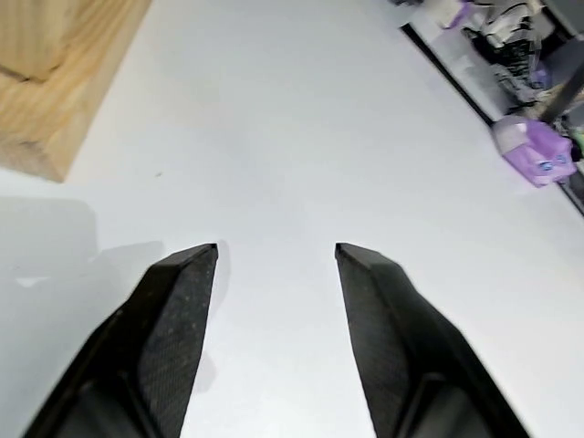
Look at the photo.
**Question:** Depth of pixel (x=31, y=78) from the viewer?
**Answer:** Around 11.3 cm.

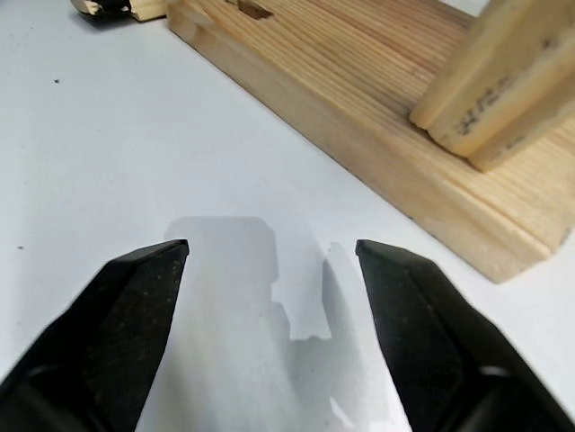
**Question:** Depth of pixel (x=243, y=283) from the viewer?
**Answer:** Around 11.8 cm.

